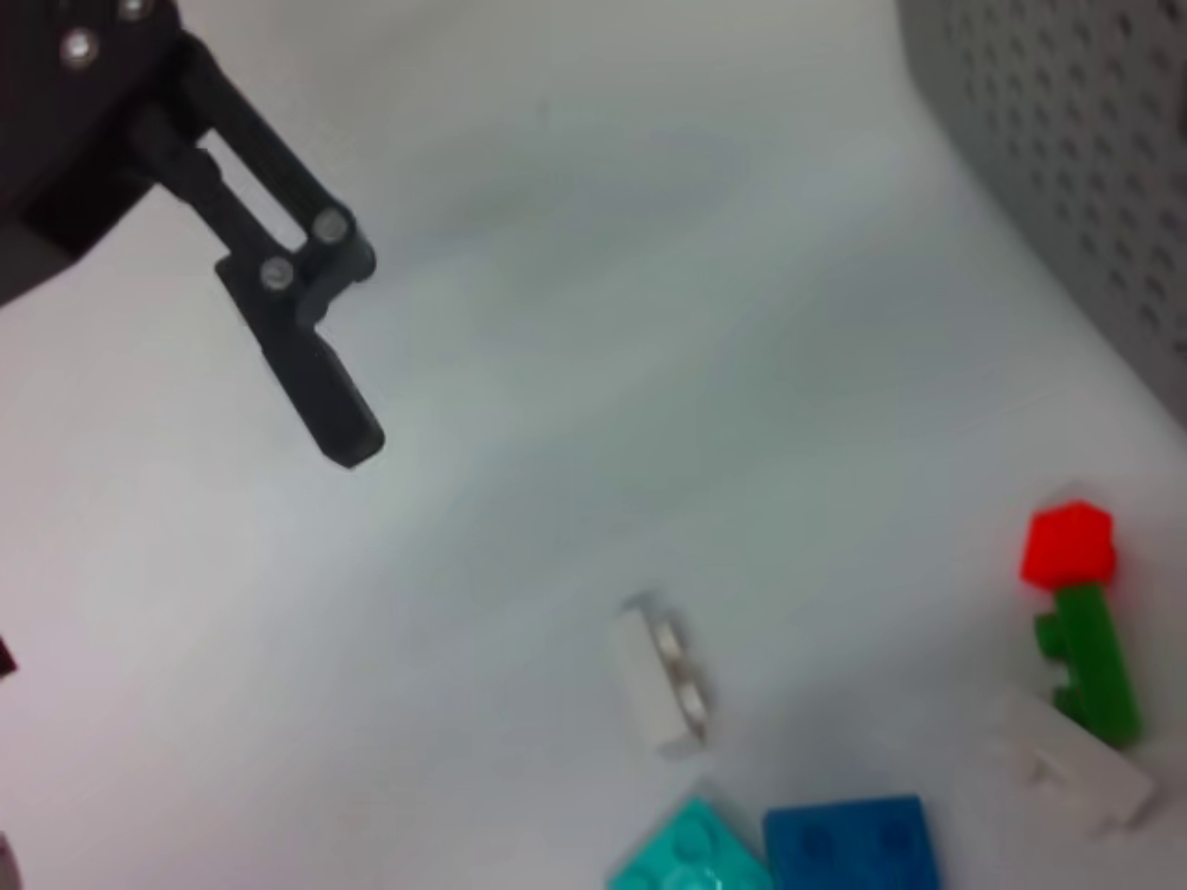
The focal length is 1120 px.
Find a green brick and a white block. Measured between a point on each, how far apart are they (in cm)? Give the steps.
Green brick: at (1078, 635), depth ≈ 23.2 cm
White block: at (1098, 787), depth ≈ 22.9 cm
Offset across the image ≈ 3.0 cm
Depth offset = 23.2 - 22.9 = 0.3 cm
Straight-line distance = √(offset across the image² + depth offset²) = √(3.0² + 0.3²) = 3.0 cm
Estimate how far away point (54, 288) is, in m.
0.393
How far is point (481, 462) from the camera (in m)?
0.308
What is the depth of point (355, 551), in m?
0.310
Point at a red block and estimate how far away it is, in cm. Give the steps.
Position in the image: (1069, 542)
Opposite edges: (1062, 506), (1070, 584)
Size in pixels = √((1070 - 1062)² + (584 - 506)²) = 78 px
Real size ≈ 1.6 cm
Depth = focal length × real size / size in pixels = 1120 × 1.6 / 78 = 23.0 cm
